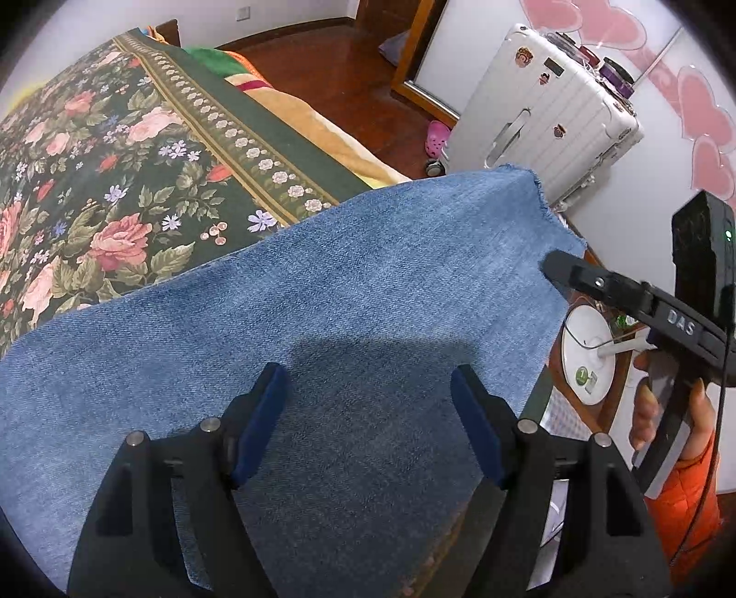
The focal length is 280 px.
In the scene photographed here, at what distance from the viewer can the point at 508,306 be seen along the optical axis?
141 millimetres

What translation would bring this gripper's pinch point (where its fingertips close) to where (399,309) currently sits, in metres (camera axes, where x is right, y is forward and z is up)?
(0.014, 0.001, 0.029)

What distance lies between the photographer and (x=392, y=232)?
0.142 metres

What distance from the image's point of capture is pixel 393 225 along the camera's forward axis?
0.143m

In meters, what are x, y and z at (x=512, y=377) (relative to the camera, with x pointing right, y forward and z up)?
(0.073, 0.126, -0.041)

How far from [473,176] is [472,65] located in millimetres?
1023

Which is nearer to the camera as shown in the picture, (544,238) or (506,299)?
(506,299)

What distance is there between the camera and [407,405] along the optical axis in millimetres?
116

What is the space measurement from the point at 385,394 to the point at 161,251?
14.9 cm

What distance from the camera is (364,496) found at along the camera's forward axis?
9.7 cm

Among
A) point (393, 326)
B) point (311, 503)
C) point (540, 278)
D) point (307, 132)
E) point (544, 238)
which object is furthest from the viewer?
point (307, 132)

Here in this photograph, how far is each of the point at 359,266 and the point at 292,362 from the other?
0.055 meters

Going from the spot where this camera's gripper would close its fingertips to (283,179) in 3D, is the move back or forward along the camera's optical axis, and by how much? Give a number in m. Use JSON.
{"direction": "forward", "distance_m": 0.049}

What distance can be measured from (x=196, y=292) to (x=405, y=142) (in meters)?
1.073

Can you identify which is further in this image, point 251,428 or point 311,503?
point 311,503

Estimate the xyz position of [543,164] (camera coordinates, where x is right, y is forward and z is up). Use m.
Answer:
(0.423, 0.533, 0.320)

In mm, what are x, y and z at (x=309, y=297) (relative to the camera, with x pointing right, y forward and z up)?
(-27, 126, 0)

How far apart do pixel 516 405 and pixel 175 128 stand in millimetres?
328

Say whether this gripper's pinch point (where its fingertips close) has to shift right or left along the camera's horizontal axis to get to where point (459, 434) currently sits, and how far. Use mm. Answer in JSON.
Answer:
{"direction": "right", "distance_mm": 41}

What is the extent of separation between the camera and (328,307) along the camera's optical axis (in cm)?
12.7

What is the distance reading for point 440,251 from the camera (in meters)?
0.145

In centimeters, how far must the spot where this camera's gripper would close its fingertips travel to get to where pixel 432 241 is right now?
7.4

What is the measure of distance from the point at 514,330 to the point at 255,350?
0.423ft

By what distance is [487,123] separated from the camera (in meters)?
0.616

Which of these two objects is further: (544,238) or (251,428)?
(544,238)

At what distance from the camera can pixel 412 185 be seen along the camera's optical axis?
0.518 ft

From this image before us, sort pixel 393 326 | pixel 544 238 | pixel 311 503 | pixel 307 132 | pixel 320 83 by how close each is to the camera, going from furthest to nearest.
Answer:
pixel 320 83
pixel 307 132
pixel 544 238
pixel 393 326
pixel 311 503
